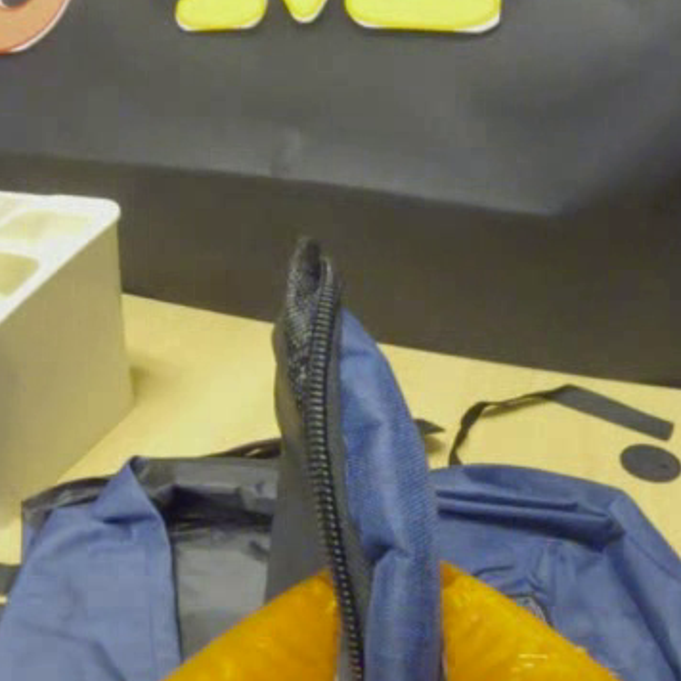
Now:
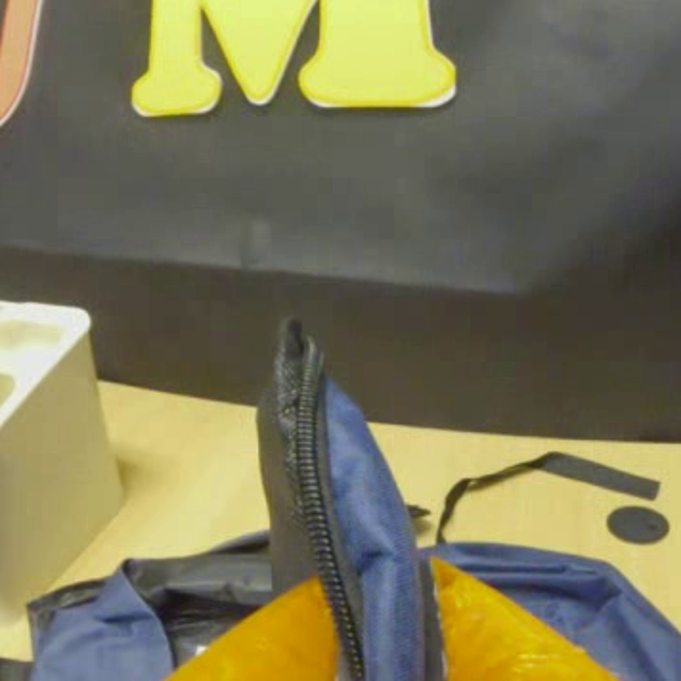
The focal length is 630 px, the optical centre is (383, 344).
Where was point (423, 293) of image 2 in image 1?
[452, 214]
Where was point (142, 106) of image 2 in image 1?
[185, 20]
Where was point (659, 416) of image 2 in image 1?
[676, 357]
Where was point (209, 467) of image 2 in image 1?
[223, 379]
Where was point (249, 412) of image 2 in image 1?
[266, 330]
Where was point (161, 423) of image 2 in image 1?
[177, 333]
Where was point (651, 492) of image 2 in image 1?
[665, 433]
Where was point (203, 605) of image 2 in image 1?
[210, 509]
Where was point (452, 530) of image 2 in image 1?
[466, 451]
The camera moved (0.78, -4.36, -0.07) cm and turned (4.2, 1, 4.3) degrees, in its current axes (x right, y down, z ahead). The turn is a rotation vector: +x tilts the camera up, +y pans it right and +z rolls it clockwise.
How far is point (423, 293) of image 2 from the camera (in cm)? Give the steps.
Match in image 1: (452, 214)
Lens distortion: too large to triangulate
Depth by eye ≈ 56.3 cm
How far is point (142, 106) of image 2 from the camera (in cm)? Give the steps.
Match in image 1: (185, 20)
Lens distortion: too large to triangulate
Depth by eye ≈ 58.8 cm
